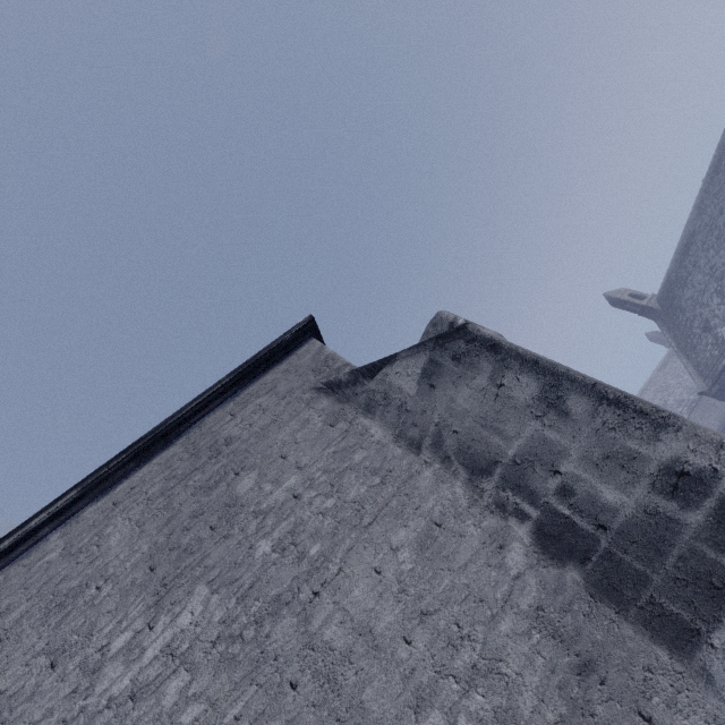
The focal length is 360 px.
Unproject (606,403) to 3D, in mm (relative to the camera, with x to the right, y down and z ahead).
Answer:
(1811, 307, 2689)

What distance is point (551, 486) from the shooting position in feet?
9.52

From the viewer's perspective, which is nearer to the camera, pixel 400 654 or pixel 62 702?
pixel 400 654

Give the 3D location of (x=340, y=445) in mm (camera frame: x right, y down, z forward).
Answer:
(-247, 930, 4051)

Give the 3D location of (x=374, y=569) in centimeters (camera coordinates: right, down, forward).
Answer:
(10, 177, 311)

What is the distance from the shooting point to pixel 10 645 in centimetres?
342

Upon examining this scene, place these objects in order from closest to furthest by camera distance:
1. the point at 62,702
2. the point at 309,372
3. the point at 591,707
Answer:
the point at 591,707, the point at 62,702, the point at 309,372

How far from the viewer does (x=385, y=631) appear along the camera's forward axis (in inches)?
110

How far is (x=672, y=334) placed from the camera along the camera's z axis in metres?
30.3

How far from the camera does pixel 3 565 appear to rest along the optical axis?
402 cm

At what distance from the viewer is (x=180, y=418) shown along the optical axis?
472cm

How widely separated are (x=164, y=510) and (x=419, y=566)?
2.86 metres

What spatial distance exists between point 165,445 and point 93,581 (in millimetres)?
1548

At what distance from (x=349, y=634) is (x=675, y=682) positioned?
7.01 ft

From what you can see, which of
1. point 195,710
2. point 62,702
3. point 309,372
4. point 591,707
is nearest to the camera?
point 591,707

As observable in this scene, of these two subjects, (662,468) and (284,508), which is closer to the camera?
(662,468)

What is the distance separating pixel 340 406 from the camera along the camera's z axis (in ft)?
14.6

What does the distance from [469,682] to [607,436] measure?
197 centimetres

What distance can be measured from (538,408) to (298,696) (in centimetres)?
284

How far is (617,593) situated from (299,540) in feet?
8.38

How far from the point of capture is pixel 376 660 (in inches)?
106

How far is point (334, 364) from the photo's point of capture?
16.4 feet

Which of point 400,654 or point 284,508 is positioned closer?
point 400,654
